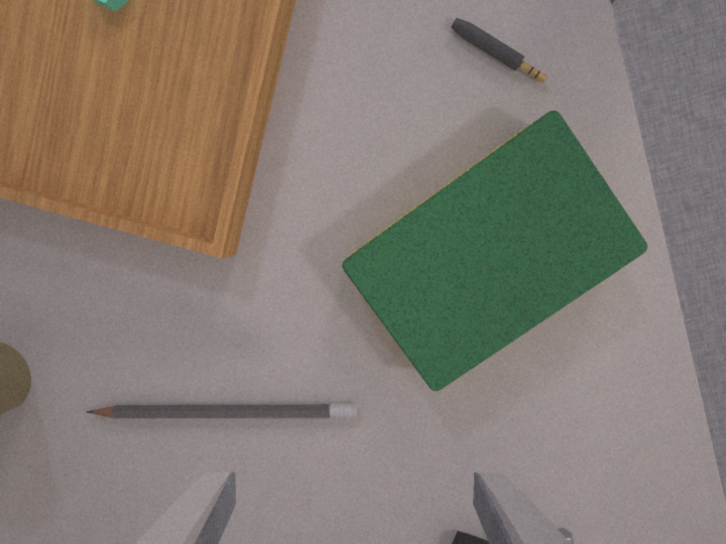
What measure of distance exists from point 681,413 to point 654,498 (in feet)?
0.154

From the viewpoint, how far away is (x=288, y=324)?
222mm

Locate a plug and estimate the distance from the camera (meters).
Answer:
[495,47], 0.197 meters

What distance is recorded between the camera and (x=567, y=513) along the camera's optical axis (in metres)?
0.227

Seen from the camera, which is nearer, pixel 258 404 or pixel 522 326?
pixel 522 326

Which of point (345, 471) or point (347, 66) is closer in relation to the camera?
point (347, 66)

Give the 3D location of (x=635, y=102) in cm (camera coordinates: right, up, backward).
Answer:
(61.0, 38.0, -96.8)

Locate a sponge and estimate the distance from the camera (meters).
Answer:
(495, 252), 0.184 meters

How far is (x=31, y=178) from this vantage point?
21.6 cm

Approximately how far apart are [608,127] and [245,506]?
26.7 cm

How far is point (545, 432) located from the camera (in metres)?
0.222

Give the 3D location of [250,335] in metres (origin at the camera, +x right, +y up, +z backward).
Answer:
(-0.058, -0.033, -0.223)

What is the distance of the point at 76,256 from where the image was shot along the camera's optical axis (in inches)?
8.75

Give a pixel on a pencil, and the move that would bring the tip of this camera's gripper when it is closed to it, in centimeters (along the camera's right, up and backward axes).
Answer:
(229, 411), offset (-6.6, -1.4, -10.5)

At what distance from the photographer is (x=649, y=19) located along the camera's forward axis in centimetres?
94.9

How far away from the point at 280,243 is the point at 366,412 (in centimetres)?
9.8

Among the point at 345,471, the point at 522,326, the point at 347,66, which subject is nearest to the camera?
the point at 522,326

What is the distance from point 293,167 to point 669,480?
0.248 meters

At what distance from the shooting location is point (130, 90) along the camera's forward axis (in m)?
0.209

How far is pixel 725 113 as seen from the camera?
3.161 feet
